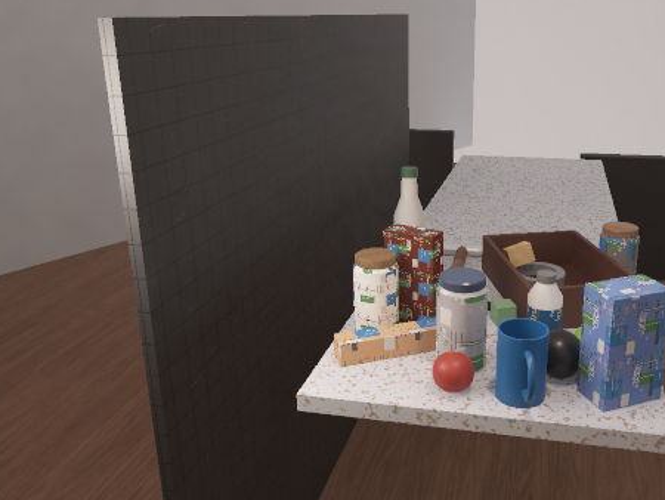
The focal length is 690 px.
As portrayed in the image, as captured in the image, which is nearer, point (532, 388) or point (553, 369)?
point (532, 388)

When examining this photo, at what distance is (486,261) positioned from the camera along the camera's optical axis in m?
1.362

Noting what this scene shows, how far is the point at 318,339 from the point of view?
1722 mm

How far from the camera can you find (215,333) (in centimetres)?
119.5

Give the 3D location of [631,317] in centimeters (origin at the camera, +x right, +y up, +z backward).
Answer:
(38.6, -8.8, -85.1)

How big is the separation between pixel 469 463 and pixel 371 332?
1006 mm

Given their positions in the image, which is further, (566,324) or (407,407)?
(566,324)

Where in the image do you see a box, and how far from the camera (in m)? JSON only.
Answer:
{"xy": [384, 342], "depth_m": 1.052}

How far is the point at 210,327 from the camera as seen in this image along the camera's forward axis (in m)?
1.178

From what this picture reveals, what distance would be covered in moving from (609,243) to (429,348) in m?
0.441

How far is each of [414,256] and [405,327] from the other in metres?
0.116

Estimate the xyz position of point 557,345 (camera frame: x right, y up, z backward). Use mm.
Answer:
(318, -136, -944)

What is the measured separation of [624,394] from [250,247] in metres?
0.712

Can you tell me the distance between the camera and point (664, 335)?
87.6cm

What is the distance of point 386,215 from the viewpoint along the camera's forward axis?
232.5cm

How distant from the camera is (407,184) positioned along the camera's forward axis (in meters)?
1.283

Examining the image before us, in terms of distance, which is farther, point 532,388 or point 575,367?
point 575,367

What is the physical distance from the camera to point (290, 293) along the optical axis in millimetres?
1517

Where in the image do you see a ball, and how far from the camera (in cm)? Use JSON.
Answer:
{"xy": [562, 354], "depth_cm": 93.9}
